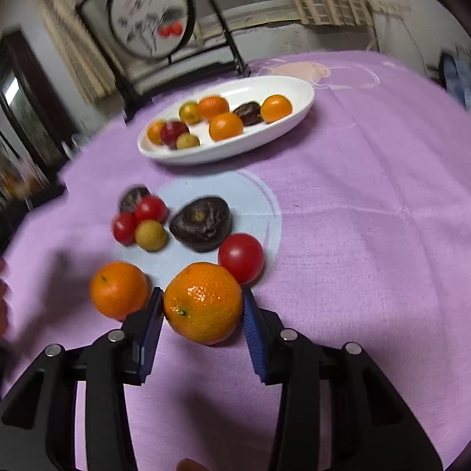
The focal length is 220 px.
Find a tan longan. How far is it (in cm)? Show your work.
Position in the image: (151, 235)
Edges: (139, 224), (163, 248)
Apparent span = √((163 - 139)² + (248 - 224)²) = 34 px
True span ≈ 2.9 cm
Distance from the camera = focal length · true span / apparent span = 220 · 2.9 / 34 = 18.8 cm
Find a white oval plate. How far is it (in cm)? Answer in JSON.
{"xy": [296, 90], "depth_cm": 24.4}
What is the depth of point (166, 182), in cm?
24.8
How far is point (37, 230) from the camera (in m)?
0.343
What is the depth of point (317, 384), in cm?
5.0
